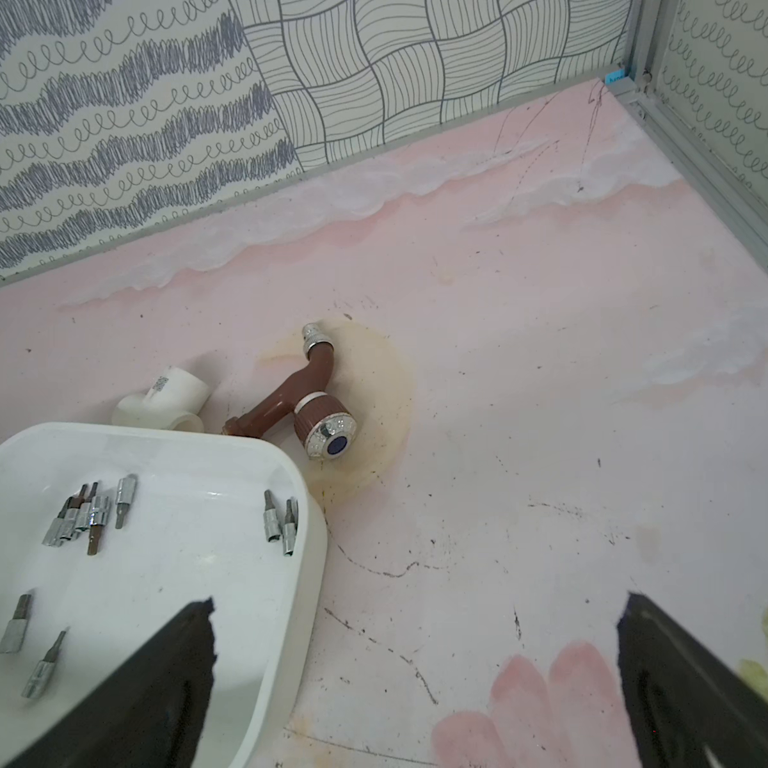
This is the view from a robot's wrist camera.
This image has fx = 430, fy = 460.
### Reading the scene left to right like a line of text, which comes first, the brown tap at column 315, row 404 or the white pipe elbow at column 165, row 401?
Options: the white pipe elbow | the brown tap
the white pipe elbow

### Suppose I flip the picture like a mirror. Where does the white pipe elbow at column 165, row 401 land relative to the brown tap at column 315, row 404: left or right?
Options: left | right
right

